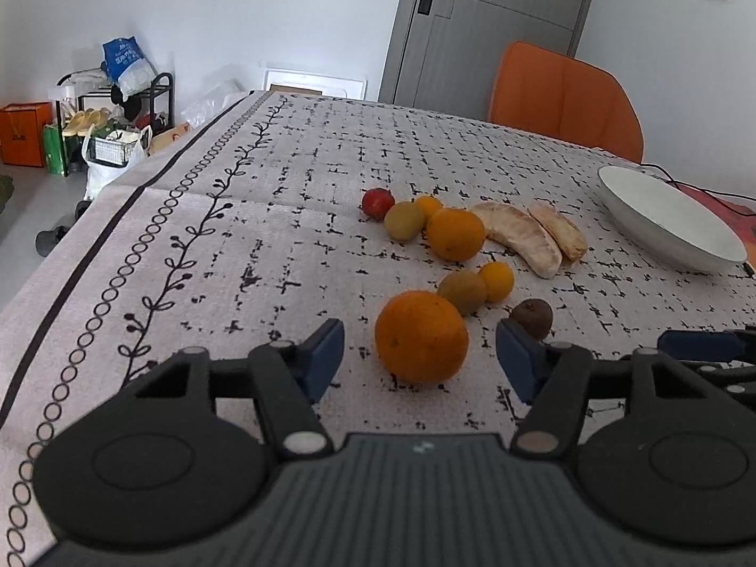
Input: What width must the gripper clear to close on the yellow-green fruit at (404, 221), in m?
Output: roughly 0.027 metres
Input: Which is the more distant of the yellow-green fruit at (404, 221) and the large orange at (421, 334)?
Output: The yellow-green fruit is the farther one.
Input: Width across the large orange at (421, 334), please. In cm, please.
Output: Somewhere near 4.0 centimetres.
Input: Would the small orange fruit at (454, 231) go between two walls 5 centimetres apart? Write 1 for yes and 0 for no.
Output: 1
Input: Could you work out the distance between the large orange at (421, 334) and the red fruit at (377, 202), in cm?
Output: Straight line: 13.9 centimetres.
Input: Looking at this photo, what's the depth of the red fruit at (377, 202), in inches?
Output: 11.0 inches from the camera.
